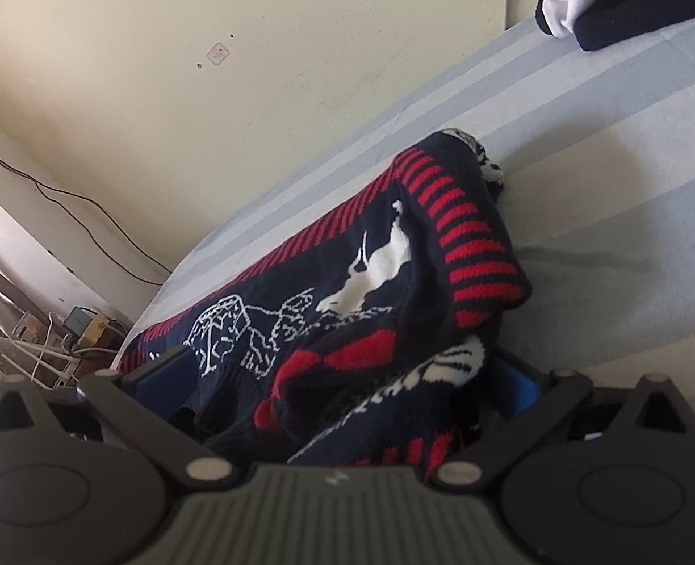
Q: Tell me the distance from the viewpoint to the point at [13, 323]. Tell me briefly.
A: About 0.902m.
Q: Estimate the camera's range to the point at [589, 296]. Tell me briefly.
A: 0.136m.
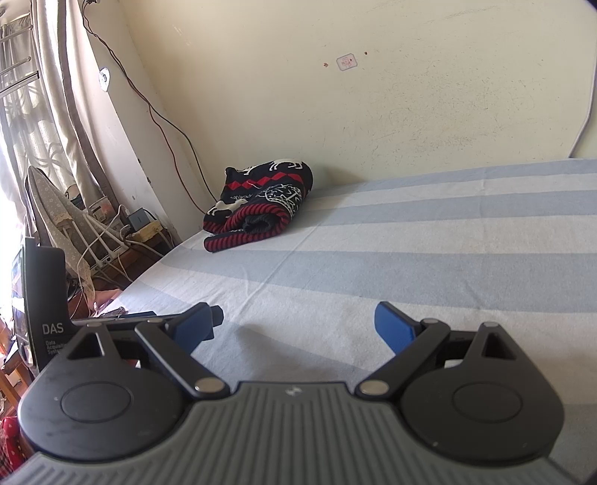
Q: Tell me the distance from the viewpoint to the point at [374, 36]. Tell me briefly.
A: About 0.296m.
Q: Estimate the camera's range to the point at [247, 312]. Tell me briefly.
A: 0.242m.
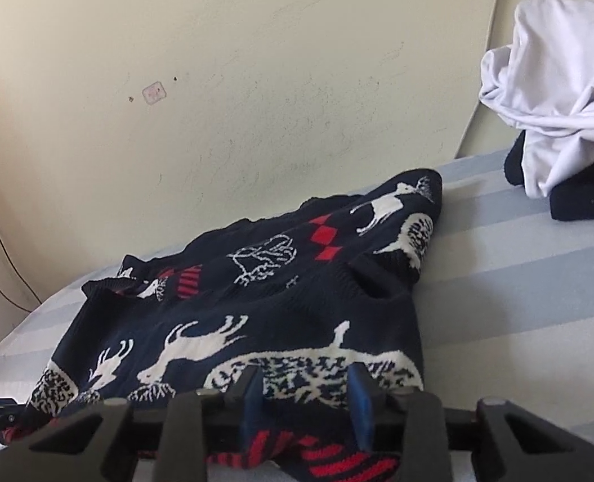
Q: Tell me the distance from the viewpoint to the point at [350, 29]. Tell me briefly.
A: About 0.422m.
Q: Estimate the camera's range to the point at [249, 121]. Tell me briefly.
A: 0.501m.
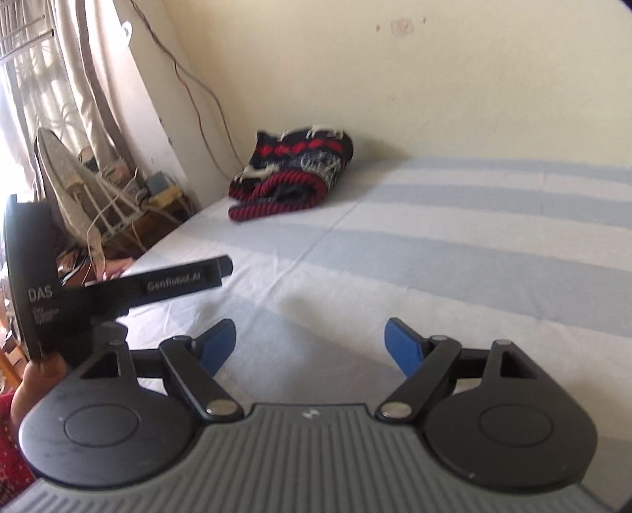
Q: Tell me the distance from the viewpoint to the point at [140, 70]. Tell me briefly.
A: About 0.581m.
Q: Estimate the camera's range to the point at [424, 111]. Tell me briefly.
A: 0.370m.
